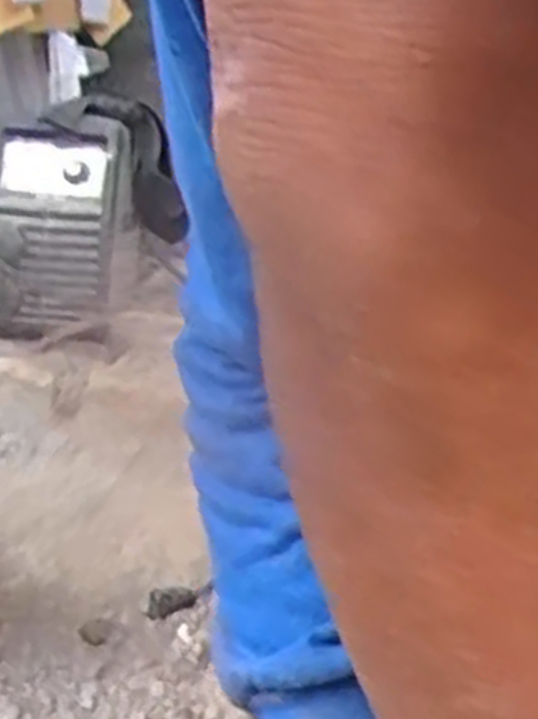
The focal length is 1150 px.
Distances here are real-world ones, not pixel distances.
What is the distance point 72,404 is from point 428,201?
0.986 metres

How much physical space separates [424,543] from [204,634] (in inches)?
23.93

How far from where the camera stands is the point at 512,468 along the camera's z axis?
0.205 m

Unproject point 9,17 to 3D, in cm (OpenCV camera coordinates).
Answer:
(-31.6, -41.7, 141.4)

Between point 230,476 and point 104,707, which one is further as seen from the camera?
point 104,707

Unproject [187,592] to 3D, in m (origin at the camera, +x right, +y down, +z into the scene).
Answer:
(-0.059, 0.169, 0.834)

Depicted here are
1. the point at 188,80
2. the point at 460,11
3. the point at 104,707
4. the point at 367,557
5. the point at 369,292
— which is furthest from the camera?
the point at 104,707

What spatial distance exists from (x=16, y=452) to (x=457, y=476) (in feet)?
3.080

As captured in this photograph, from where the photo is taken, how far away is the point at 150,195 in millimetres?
1431

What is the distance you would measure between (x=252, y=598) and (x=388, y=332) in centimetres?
19.4

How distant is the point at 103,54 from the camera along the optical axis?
5.416ft

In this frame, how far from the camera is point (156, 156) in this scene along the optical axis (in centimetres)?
133.4

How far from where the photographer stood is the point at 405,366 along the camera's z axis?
7.65 inches

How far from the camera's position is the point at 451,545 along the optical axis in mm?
216

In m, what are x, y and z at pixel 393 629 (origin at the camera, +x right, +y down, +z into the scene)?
(0.025, 0.055, 0.233)

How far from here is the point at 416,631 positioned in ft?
0.755

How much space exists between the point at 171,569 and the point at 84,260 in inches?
17.70

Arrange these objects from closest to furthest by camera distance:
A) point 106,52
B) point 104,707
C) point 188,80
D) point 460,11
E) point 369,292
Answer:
point 460,11
point 369,292
point 188,80
point 104,707
point 106,52

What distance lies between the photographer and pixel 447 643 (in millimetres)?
230

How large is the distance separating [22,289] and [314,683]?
0.879 m

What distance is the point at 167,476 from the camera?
0.985m

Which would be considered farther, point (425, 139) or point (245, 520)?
point (245, 520)
